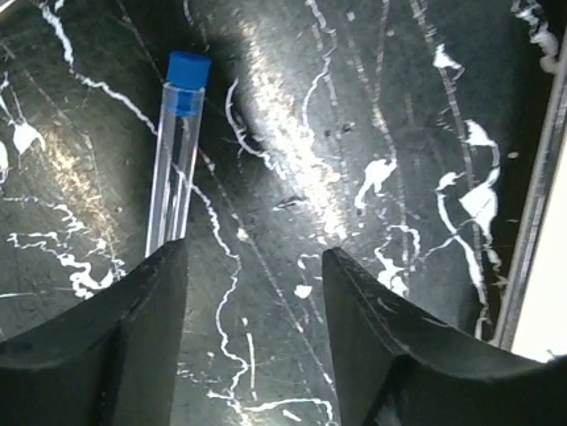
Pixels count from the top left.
In this picture, how far from the camera is pixel (187,65), in millimetres? Leave out the unit.
Answer: 155
So how far is pixel (561,129) from pixel (315,416), in millimetres? Leave out the unit.
Answer: 158
Please report the distance between the lens and pixel (561,129). [millimetres] Leave out the unit.
Answer: 188
